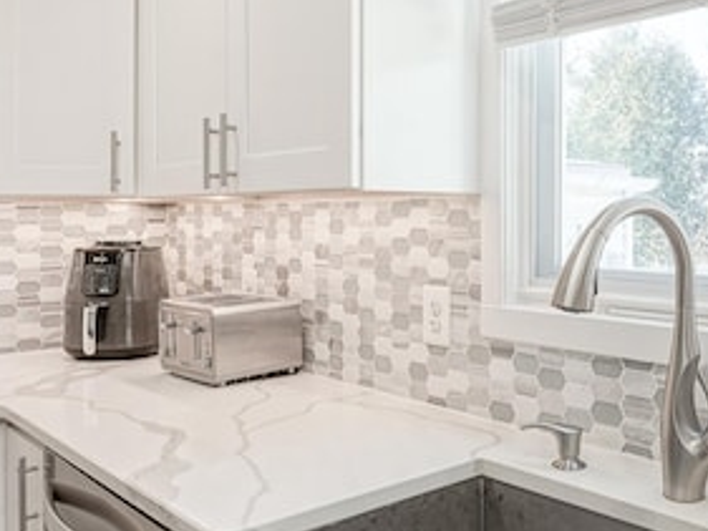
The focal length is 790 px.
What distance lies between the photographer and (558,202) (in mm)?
1527

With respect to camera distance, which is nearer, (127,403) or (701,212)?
(701,212)

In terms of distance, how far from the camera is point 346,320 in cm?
194

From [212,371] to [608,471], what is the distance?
3.30 feet

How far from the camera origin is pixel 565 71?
1.51 metres

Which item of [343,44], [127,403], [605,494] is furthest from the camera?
[127,403]

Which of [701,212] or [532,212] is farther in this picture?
[532,212]

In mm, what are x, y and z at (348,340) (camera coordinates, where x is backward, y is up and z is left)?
(-1933, -178, 1)

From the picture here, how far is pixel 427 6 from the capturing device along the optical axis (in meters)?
1.51

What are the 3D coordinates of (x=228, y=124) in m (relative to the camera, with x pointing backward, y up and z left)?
(-1.81, 0.31, 0.26)

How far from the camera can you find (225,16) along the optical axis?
1.82m

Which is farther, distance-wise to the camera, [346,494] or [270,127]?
[270,127]

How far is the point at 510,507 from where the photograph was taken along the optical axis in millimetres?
1286

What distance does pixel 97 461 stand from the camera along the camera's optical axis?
55.9 inches

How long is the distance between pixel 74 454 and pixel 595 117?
1.11 meters

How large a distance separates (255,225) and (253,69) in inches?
26.1

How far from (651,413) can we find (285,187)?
2.69 ft

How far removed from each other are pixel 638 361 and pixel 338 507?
535 millimetres

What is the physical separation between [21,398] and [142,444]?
1.84 feet

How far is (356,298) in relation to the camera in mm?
1911

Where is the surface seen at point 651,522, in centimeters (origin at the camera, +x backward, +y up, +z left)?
(-106, -36, -41)

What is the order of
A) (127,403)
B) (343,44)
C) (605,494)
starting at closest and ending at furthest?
1. (605,494)
2. (343,44)
3. (127,403)

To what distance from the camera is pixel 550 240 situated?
5.02 ft
